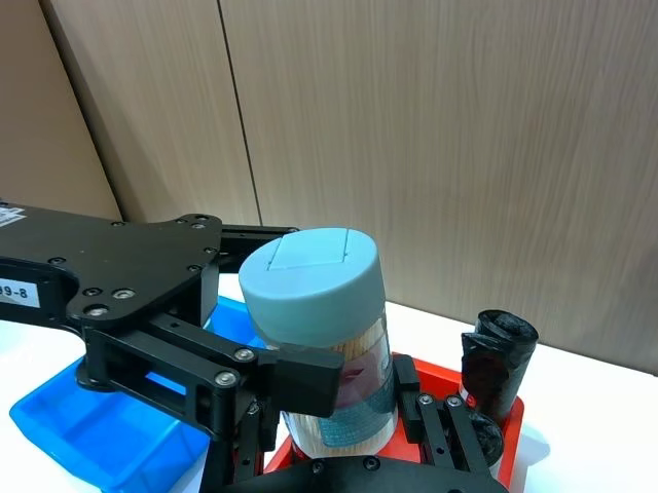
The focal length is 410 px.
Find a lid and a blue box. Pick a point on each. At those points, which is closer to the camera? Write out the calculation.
Lid: pixel (312, 282), depth ≈ 11.4 cm
Blue box: pixel (115, 442), depth ≈ 44.8 cm
Compare the depths: 11.4 < 44.8
Answer: lid
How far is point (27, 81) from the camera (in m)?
0.71
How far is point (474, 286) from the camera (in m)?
0.54
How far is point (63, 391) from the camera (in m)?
0.45
